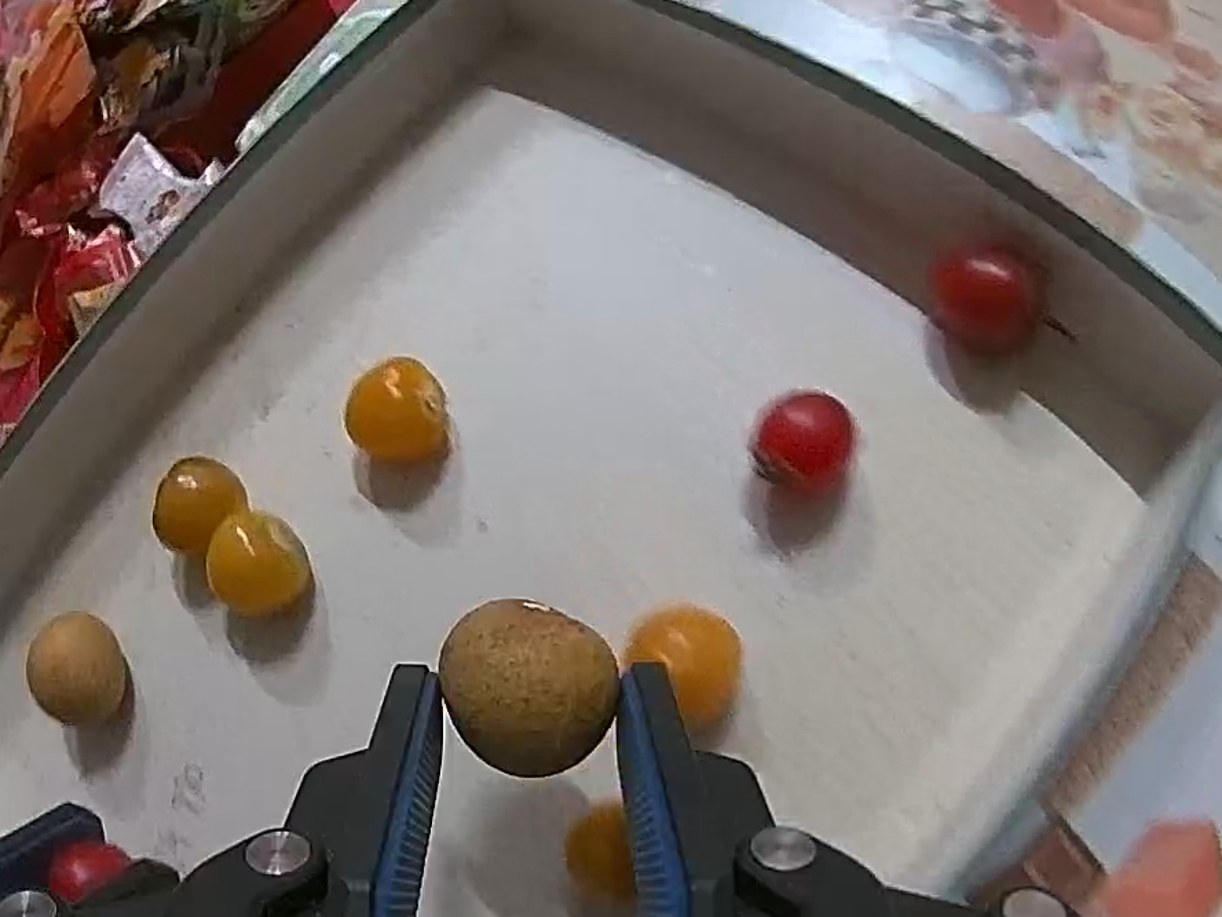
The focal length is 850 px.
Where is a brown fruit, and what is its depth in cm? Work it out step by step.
Pixel: (533, 684)
Edges: (440, 652), (608, 726)
Size in the image = √((608 − 440)² + (726 − 652)²) = 184 px
True size ≈ 2.6 cm
Distance = focal length × true size ÷ size in the image = 850 × 2.6 ÷ 184 = 12.0 cm
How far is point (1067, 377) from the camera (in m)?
0.155
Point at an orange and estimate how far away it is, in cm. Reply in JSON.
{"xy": [602, 865], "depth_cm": 13.7}
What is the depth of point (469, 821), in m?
0.159
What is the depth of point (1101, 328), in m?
0.142
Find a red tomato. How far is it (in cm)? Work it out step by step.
Pixel: (801, 442)
Edges: (791, 486), (817, 392)
Size in the image = √((817 − 791)² + (486 − 392)²) = 98 px
True size ≈ 1.8 cm
Distance = focal length × true size ÷ size in the image = 850 × 1.8 ÷ 98 = 15.6 cm
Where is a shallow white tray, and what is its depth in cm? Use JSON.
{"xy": [625, 219], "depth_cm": 19.3}
